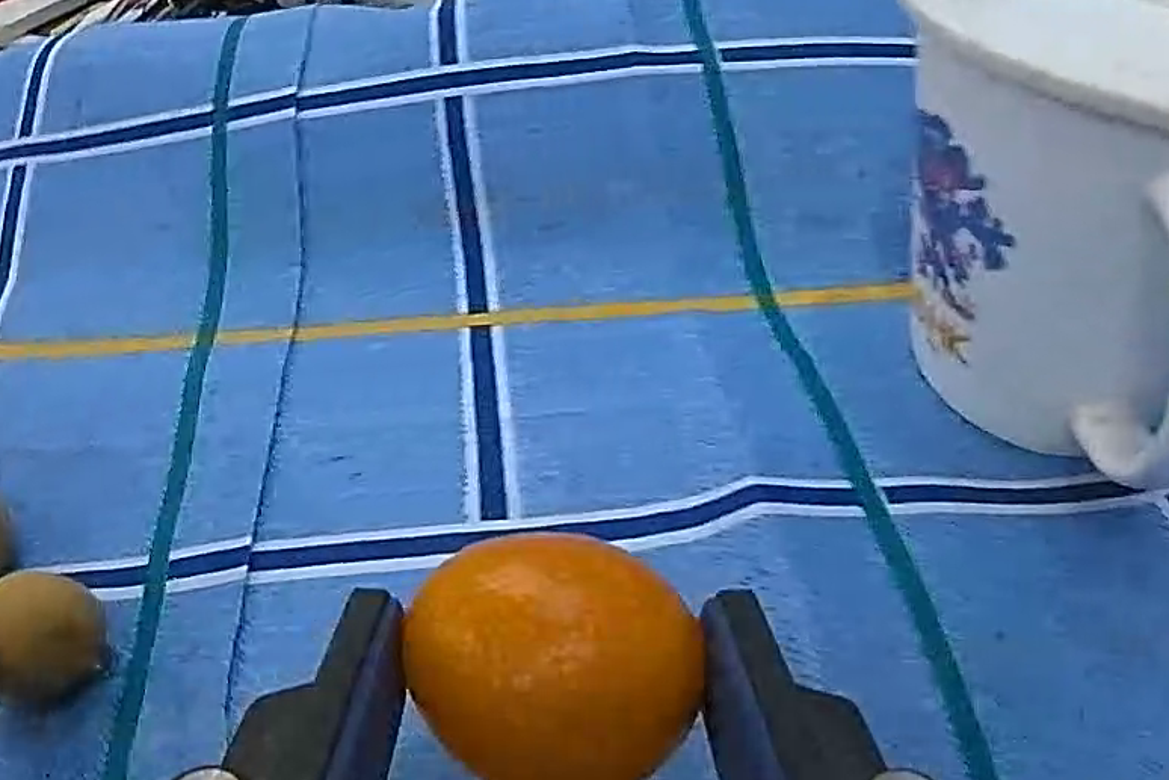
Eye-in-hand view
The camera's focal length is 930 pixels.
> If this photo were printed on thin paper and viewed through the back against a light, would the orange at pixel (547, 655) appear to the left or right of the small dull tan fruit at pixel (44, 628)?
Left
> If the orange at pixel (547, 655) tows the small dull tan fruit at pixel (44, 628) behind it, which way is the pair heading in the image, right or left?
Right
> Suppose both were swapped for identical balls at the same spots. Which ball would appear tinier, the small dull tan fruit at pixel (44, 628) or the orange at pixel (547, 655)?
The small dull tan fruit
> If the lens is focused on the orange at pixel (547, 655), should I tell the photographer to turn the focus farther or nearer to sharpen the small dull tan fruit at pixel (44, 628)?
Farther
